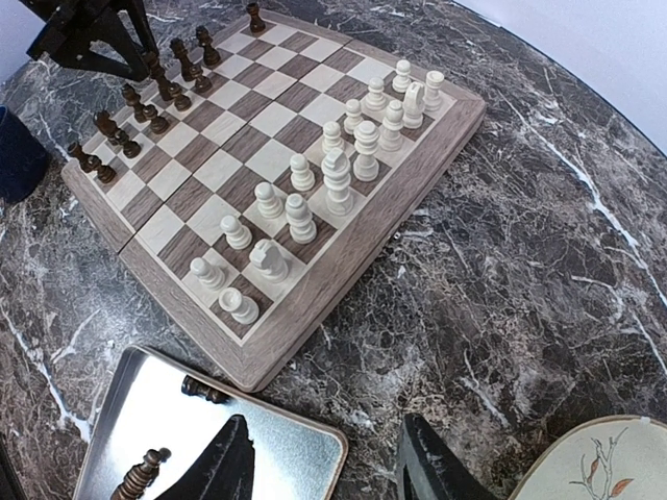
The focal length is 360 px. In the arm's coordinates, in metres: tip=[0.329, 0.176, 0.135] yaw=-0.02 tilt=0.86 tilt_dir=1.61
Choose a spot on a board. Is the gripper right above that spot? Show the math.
Board: at (286, 78)
Going straight down, the gripper lands at: (339, 413)
Error right in the picture: about -0.041 m
Error up in the picture: about 0.266 m
Picture right, in the arm's axes = (cos(yaw), sin(yaw)) = (cos(-0.02), sin(-0.02)) = (1.000, -0.020)
Picture up, in the arm's axes = (-sin(yaw), cos(yaw)) = (0.020, 1.000)
Move = error right * picture right + error up * picture up = -0.041 * (1.000, -0.020) + 0.266 * (0.020, 1.000) = (-0.036, 0.267) m
Target = tip + move = (0.329, 0.176) + (-0.036, 0.267) = (0.293, 0.443) m
Length of the move = sqrt((-0.036)^2 + 0.267^2) = 0.269 m
Lined up (within 0.02 m)? 0.269 >= 0.02, so no
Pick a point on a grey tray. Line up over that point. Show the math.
Grey tray: at (147, 414)
Going straight down, the gripper lands at: (339, 413)
Error right in the picture: about -0.135 m
Error up in the picture: about -0.010 m
Picture right, in the arm's axes = (cos(yaw), sin(yaw)) = (cos(-0.02), sin(-0.02)) = (1.000, -0.020)
Picture up, in the arm's axes = (-sin(yaw), cos(yaw)) = (0.020, 1.000)
Move = error right * picture right + error up * picture up = -0.135 * (1.000, -0.020) + (-0.010) * (0.020, 1.000) = (-0.135, -0.007) m
Target = tip + move = (0.329, 0.176) + (-0.135, -0.007) = (0.194, 0.169) m
Length of the move = sqrt((-0.135)^2 + (-0.007)^2) = 0.135 m
Lined up to begin with (within 0.02 m)? 0.135 >= 0.02, so no
